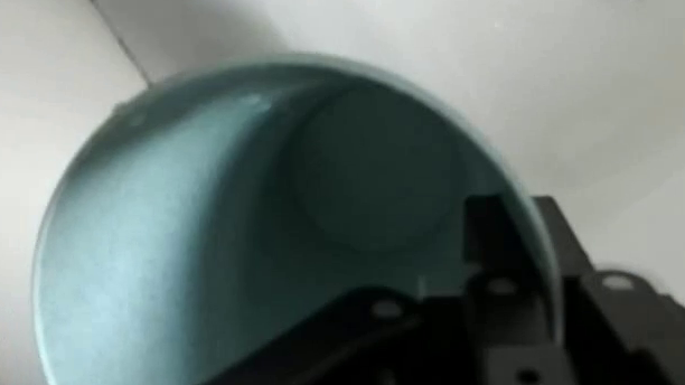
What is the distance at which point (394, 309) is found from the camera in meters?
0.120

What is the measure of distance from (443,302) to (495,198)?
0.037 metres

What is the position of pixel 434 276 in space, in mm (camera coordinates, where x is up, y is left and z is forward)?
(-24, -27, 238)

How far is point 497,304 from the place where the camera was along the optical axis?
0.123 metres

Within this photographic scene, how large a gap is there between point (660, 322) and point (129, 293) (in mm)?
107

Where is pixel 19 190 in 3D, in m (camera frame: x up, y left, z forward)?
(0.001, 0.118, 0.305)

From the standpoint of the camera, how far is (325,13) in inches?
17.60

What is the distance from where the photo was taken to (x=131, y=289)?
0.175 meters

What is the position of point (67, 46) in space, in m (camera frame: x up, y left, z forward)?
(0.051, 0.096, 0.289)

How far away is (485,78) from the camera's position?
1.493 ft

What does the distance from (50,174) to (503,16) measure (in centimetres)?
26.1

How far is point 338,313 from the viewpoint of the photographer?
11.9 centimetres

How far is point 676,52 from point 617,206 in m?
0.093

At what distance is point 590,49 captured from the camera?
0.453 m

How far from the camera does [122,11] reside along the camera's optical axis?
0.281 meters

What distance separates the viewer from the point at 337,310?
0.398 ft

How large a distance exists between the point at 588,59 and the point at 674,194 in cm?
8.9

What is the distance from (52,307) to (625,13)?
38.3 cm

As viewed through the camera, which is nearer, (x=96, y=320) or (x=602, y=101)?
(x=96, y=320)
